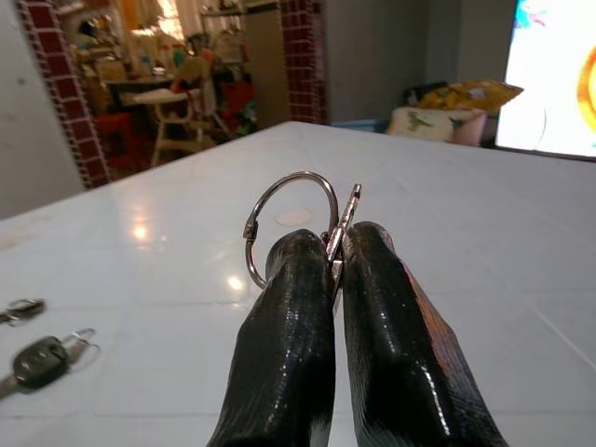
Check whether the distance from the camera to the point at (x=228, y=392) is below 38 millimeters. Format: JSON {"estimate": false}
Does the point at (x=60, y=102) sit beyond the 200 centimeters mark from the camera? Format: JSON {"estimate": false}
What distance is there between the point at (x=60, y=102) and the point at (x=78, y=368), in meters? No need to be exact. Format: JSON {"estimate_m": 0.85}
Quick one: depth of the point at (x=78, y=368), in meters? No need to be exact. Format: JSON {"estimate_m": 0.29}
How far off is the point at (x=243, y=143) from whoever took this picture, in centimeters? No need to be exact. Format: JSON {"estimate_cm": 88}
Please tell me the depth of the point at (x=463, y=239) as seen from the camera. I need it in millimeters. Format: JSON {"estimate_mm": 406}
